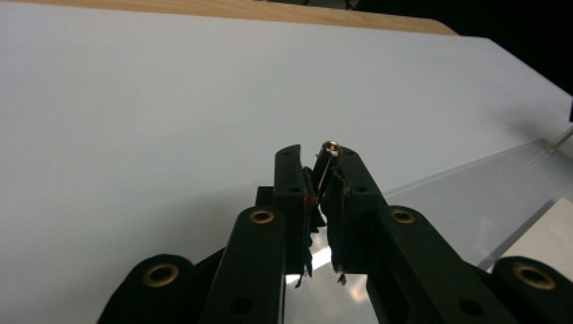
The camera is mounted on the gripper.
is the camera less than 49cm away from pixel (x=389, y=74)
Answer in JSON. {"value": true}
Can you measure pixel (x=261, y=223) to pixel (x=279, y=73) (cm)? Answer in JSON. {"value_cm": 18.5}
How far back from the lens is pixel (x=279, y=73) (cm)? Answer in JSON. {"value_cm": 23.2}
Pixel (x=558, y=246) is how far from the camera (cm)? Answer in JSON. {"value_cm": 20.0}
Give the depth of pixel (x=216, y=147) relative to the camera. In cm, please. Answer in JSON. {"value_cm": 16.4}
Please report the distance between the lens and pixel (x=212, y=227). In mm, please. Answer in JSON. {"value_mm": 132}
